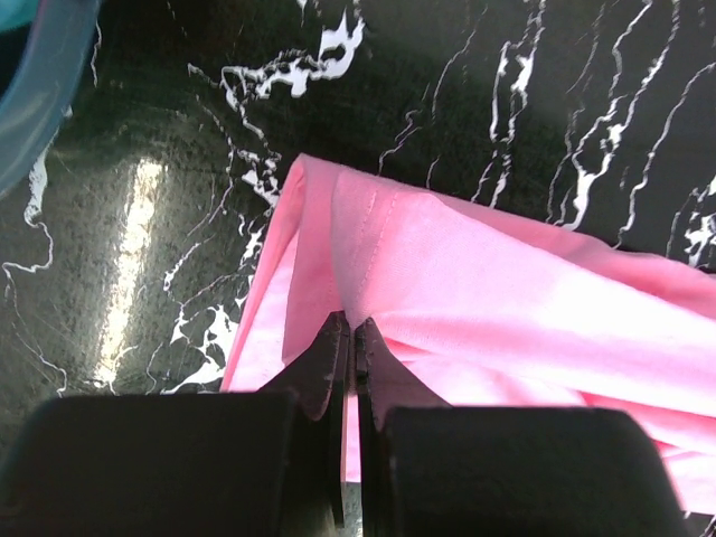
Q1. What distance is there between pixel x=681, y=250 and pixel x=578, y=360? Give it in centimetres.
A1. 12.8 centimeters

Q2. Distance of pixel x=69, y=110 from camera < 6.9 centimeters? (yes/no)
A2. no

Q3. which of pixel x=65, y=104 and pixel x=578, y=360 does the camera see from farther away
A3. pixel x=578, y=360

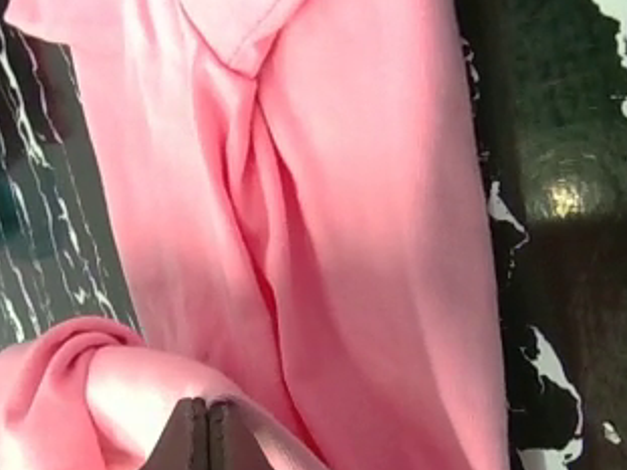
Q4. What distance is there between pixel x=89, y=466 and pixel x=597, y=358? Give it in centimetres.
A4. 13.6 centimeters

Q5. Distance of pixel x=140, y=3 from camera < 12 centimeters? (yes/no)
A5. no

